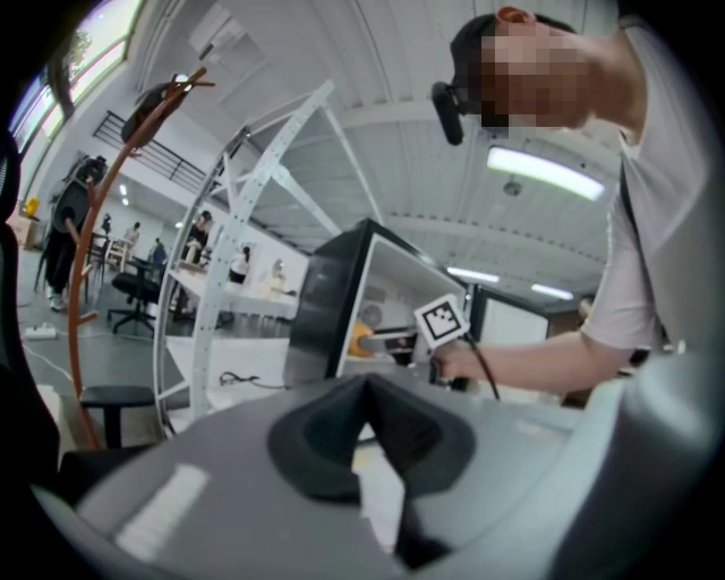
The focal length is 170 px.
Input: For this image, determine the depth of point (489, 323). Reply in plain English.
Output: Looking through the camera, point (489, 323) is about 44.0 centimeters away.
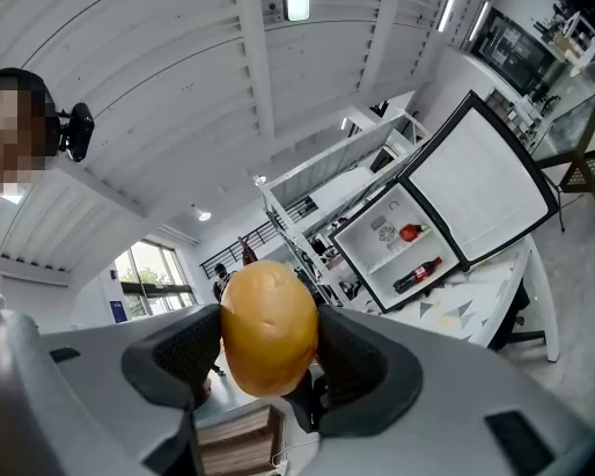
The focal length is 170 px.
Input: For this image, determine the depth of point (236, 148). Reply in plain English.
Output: Looking through the camera, point (236, 148) is about 191.2 centimeters away.
